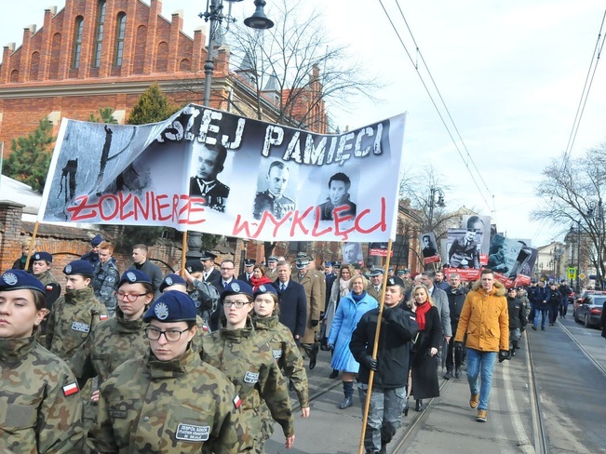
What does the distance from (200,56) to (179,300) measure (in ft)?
100

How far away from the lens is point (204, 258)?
960cm

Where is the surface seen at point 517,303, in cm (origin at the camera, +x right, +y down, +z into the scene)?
(478, 171, 1285)

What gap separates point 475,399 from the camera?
26.8 ft

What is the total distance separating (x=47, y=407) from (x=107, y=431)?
1.01 feet

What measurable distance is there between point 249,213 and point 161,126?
1.28 meters

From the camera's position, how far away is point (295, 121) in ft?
82.6

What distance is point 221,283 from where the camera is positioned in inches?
374

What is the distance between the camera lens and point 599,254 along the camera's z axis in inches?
1831

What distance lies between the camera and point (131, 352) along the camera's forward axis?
3.82 meters

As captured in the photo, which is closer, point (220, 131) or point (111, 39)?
point (220, 131)

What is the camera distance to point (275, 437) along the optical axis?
6.43 metres

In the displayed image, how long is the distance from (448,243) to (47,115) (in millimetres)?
25908

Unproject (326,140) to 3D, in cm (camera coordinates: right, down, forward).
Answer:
(25, -94, 628)

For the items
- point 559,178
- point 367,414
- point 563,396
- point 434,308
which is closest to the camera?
point 367,414

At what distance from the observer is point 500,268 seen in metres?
20.3

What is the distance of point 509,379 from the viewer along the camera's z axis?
432 inches

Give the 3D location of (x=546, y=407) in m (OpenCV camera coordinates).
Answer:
(3.68, 2.73, 8.67)

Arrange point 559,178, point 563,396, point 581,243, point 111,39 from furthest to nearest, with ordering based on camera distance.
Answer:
point 581,243
point 559,178
point 111,39
point 563,396

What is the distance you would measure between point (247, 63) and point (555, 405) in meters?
16.3

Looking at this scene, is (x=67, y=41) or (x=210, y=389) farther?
(x=67, y=41)

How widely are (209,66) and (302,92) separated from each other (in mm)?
11730

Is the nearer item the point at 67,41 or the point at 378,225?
the point at 378,225
